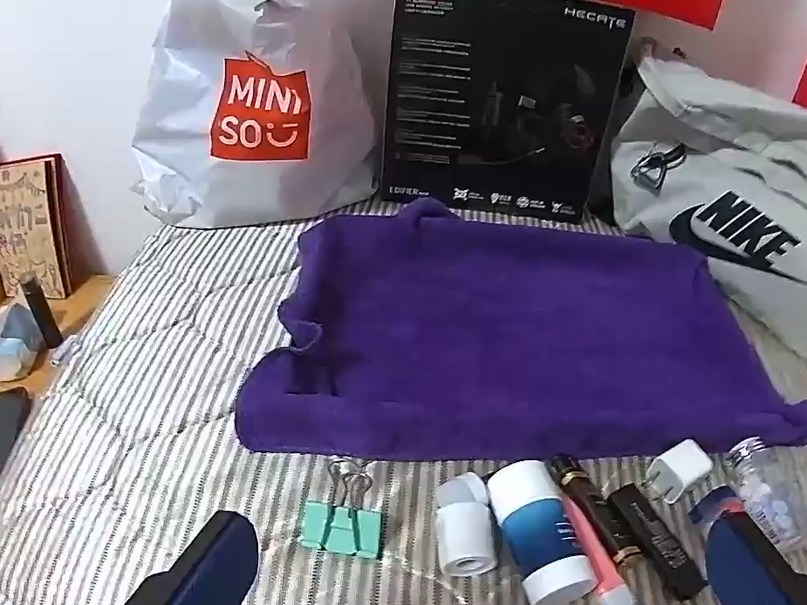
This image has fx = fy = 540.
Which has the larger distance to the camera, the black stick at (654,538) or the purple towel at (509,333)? purple towel
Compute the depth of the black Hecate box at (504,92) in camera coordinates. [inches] 17.4
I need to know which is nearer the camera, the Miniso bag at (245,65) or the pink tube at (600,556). pink tube
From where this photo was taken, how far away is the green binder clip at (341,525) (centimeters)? 26.4
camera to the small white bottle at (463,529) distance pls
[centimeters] 26.1
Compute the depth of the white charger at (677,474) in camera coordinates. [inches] 11.9
